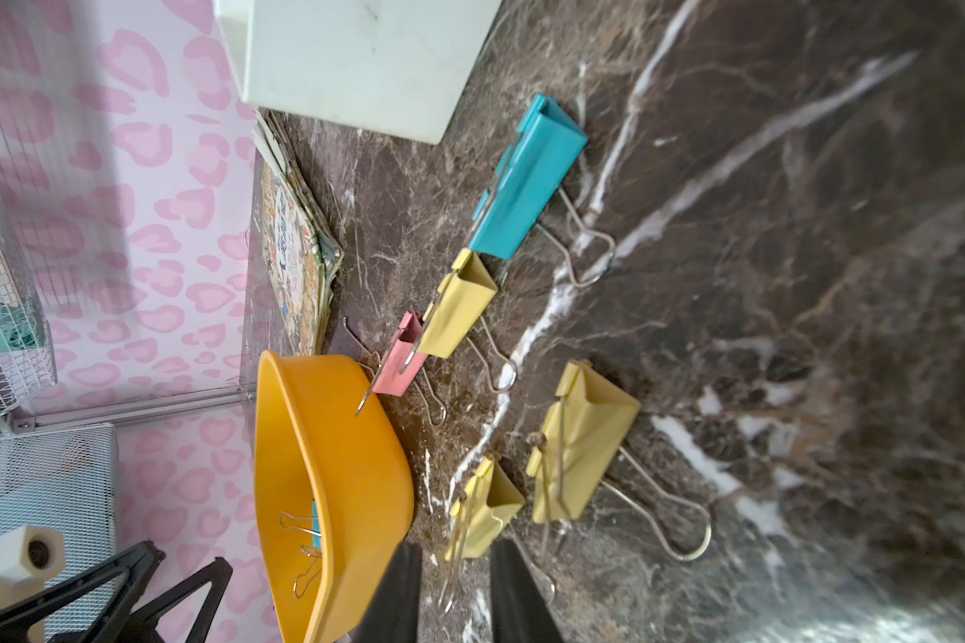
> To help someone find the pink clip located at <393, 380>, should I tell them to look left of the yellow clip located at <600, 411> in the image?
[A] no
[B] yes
B
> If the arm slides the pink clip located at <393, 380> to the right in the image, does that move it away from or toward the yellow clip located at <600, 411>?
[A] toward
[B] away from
A
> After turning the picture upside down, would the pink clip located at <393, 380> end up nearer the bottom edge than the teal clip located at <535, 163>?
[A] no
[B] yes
A
